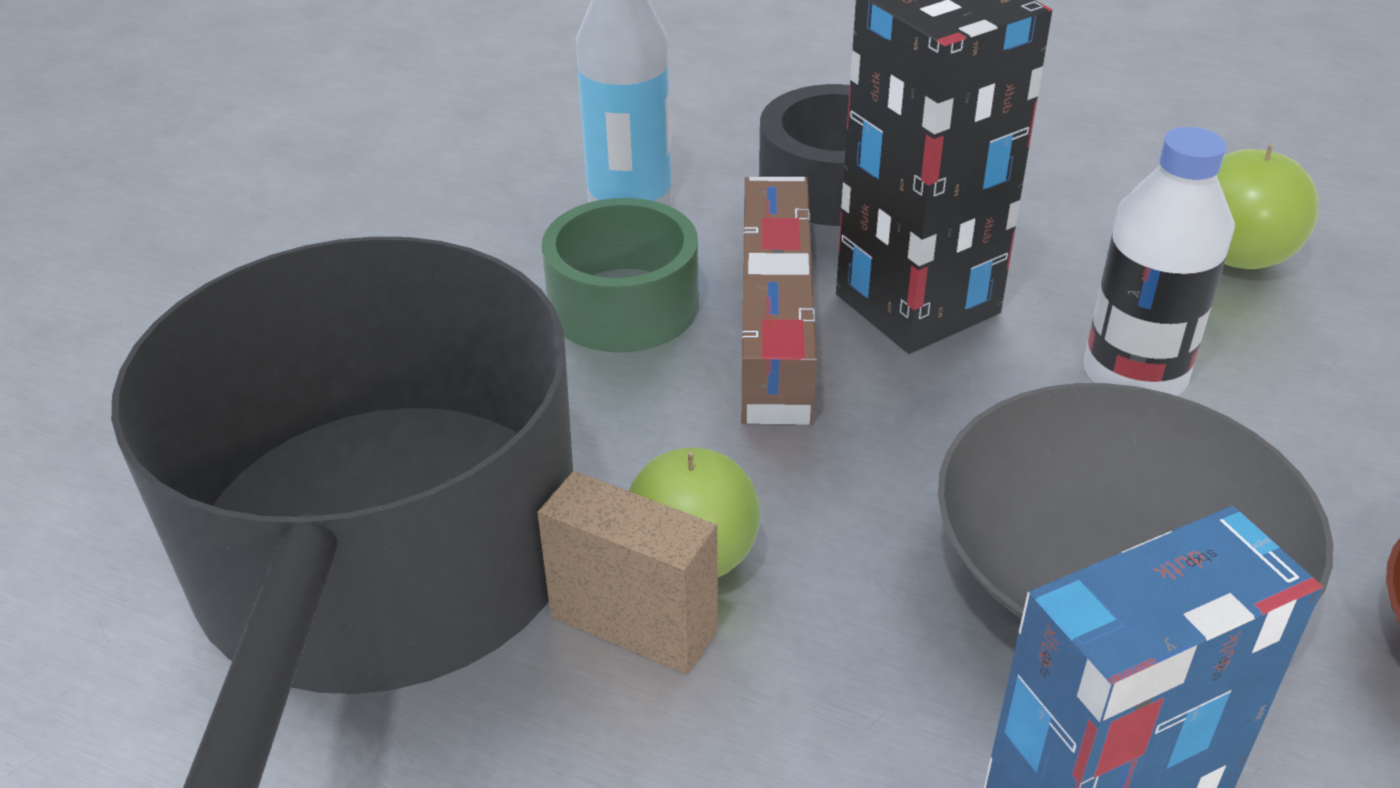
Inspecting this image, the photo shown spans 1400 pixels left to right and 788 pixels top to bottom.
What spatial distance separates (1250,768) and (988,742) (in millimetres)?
110

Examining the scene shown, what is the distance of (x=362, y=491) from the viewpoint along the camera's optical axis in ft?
2.30

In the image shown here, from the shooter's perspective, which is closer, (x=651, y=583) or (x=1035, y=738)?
(x=1035, y=738)

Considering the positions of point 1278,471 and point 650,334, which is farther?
point 650,334

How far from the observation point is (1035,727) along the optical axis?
0.43 meters

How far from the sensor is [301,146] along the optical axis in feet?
3.20

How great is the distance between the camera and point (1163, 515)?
2.233ft

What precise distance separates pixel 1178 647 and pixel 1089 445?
31.6 cm

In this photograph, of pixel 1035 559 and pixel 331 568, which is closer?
pixel 331 568

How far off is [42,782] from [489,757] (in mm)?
190

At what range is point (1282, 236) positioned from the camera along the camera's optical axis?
2.640ft

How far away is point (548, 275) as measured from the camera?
0.79m

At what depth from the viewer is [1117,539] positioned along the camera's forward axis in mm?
669

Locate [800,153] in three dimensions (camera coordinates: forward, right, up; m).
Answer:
(0.867, 0.065, 0.155)

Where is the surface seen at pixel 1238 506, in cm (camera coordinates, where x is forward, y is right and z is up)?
(66.8, 26.7, -5.6)

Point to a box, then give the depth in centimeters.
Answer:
[630, 570], 58.5 centimeters

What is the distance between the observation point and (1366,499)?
0.69 metres

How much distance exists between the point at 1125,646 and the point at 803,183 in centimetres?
49.3
